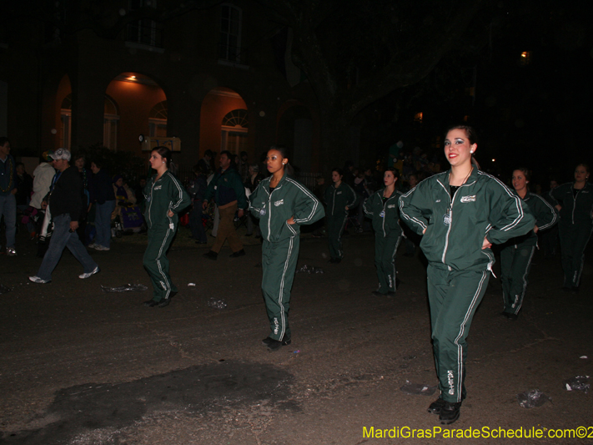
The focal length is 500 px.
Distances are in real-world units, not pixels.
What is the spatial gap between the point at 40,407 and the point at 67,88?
20878 mm

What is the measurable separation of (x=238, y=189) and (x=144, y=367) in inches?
229

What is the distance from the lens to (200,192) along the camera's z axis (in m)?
12.4

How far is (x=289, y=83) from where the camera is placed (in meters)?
22.2

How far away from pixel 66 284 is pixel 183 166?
1409 centimetres

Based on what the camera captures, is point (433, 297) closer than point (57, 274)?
Yes

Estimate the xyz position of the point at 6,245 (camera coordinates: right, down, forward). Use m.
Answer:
(-5.85, 0.45, 10.10)

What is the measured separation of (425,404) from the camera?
4.08 metres

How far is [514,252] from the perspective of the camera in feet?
23.0

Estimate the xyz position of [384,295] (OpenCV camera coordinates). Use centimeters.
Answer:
(137, 112, 779)

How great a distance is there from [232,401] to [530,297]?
232 inches

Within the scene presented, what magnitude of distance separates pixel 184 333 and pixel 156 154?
8.02 ft

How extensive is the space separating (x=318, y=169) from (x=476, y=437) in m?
23.5

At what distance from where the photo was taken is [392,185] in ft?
26.1

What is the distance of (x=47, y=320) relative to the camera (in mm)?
5917

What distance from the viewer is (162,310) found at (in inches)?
257

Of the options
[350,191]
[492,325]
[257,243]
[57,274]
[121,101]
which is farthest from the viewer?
[121,101]

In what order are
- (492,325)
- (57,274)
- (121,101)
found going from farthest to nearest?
(121,101) > (57,274) > (492,325)

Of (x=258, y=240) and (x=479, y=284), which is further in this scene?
(x=258, y=240)

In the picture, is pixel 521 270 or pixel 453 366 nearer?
pixel 453 366

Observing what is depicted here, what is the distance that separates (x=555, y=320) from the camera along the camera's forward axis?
6.80 metres

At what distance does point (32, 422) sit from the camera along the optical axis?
3.58 m

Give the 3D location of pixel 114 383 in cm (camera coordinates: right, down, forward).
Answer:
(-154, 136, 425)
